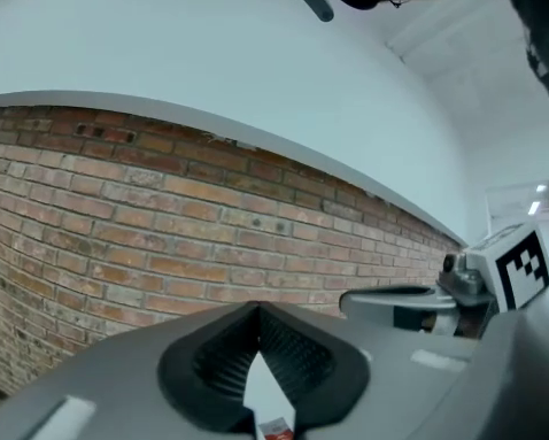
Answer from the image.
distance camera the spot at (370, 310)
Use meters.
Approx. 0.122 meters.
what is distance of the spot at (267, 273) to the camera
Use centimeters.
Approx. 53.3 centimeters.
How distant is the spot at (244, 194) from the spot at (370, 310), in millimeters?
Approx. 455 millimeters.
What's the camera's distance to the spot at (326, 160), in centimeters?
Approx. 51.1 centimeters.
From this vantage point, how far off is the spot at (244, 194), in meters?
Approx. 0.516 meters.
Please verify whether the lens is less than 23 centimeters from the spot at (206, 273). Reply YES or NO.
NO.
